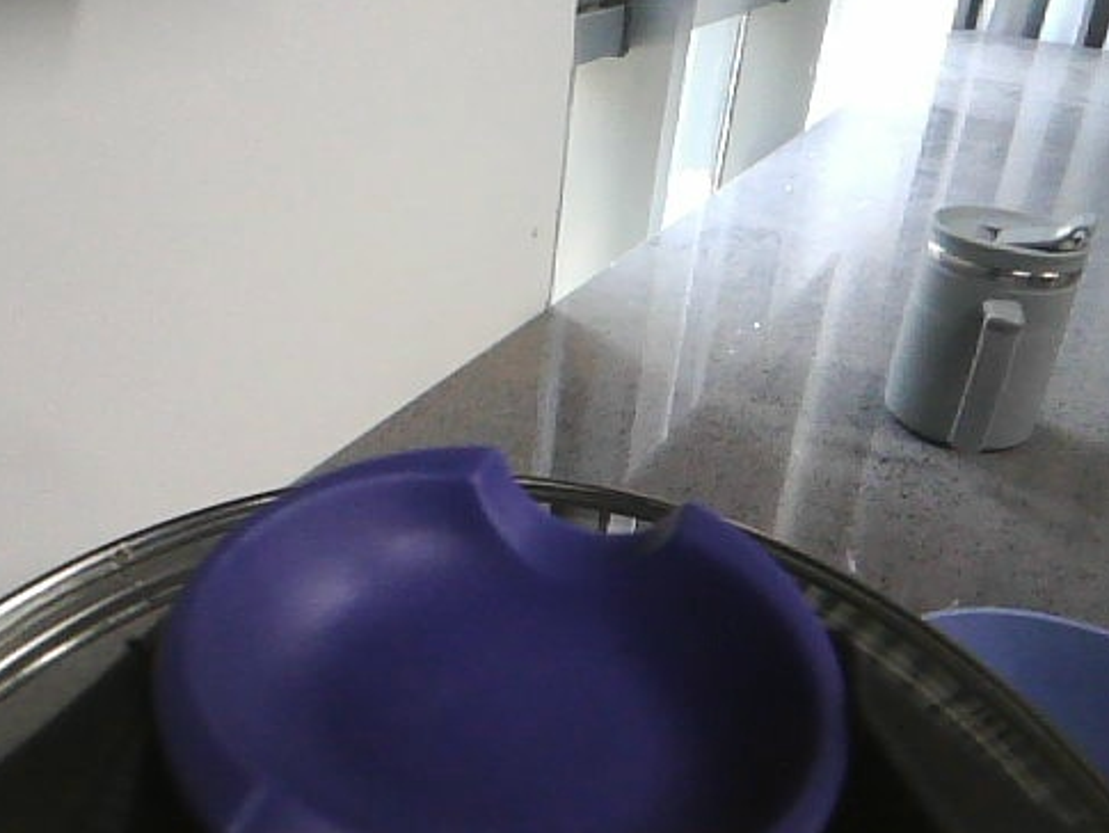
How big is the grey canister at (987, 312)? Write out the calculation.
Physical size: about 13.7 cm
Edges: (948, 443), (1017, 213)
Size in pixels = sqrt((1017 - 948)^2 + (443 - 213)^2) = 240 px
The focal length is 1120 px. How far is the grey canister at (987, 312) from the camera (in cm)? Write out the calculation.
Depth = focal length * physical size / size in pixels = 1120 * 13.7 / 240 = 63.9 cm
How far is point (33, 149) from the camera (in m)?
0.358
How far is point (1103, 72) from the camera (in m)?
1.743
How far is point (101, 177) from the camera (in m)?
0.386
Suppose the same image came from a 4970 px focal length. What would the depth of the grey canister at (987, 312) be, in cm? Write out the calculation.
Depth = focal length * physical size / size in pixels = 4970 * 13.7 / 240 = 283.7 cm
